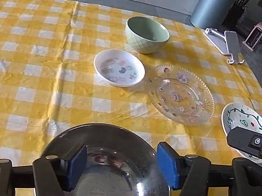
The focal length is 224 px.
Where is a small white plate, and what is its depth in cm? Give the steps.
Position in the image: (120, 71)
Endpoints: (93, 61), (144, 74)
Span in pixels = sqrt((144 - 93)^2 + (74 - 61)^2) = 53 px
Physical span: about 9.9 cm
Distance from the camera = focal length * physical span / span in pixels = 224 * 9.9 / 53 = 41.8 cm
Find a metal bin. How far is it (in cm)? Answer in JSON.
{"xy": [211, 5], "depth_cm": 143.4}
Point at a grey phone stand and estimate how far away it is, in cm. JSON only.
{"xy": [226, 41], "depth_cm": 56.5}
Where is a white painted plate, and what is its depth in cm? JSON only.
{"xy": [241, 119], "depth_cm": 42.6}
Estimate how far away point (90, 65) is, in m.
0.416
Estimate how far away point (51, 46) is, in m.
0.424
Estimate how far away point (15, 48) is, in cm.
39.4
